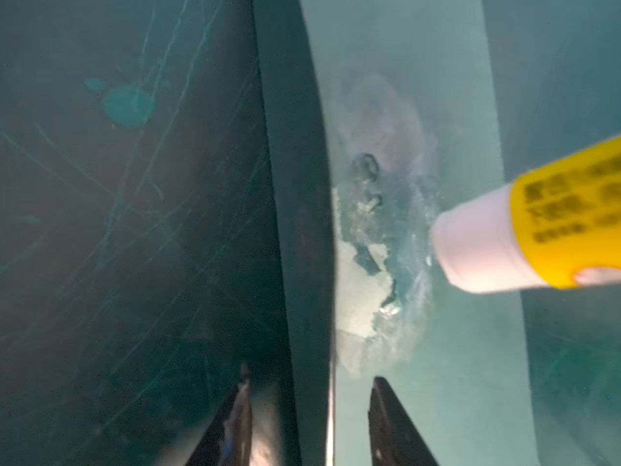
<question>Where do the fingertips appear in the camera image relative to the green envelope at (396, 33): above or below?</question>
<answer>below</answer>
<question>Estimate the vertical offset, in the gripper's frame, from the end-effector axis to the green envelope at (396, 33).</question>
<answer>up 0.082 metres</answer>
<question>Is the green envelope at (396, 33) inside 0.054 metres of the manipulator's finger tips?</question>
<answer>nope</answer>
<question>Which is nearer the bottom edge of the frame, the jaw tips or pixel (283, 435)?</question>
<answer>pixel (283, 435)</answer>
